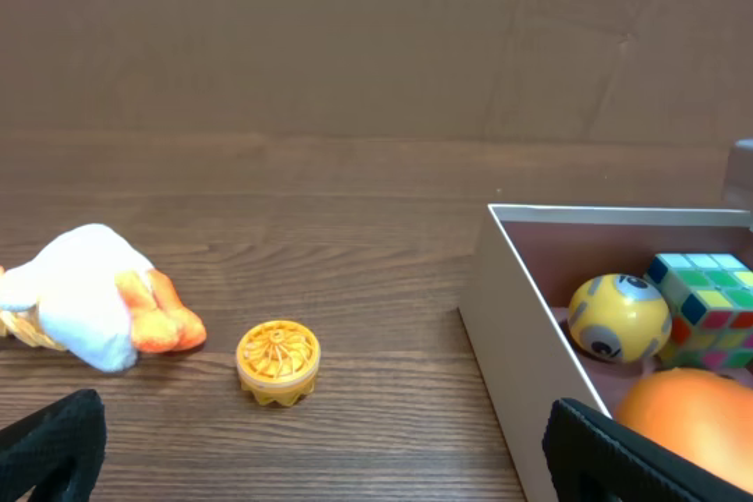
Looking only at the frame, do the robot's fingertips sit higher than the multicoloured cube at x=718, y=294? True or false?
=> False.
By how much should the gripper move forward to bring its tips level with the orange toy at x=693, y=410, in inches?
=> Around 2.4 inches forward.
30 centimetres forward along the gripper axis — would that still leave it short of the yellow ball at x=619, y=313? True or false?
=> false
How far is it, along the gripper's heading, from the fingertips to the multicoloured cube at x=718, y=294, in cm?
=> 17.3 centimetres in the pointing direction.
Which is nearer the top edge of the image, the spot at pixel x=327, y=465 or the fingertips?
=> The fingertips are nearer the top of the image than the spot at pixel x=327, y=465.
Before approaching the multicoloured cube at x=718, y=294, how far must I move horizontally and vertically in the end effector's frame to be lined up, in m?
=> To line the gripper up with the multicoloured cube at x=718, y=294 in its own frame, it should move 0.248 metres right and 0.076 metres down.
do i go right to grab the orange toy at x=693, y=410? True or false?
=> true
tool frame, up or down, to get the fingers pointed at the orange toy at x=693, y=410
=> For pointing at the orange toy at x=693, y=410, the required vertical shift in gripper coordinates is down.
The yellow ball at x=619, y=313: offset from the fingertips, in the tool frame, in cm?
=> In the end effector's frame, the offset from the fingertips to the yellow ball at x=619, y=313 is 18.0 centimetres right, 8.3 centimetres down and 16.2 centimetres forward.
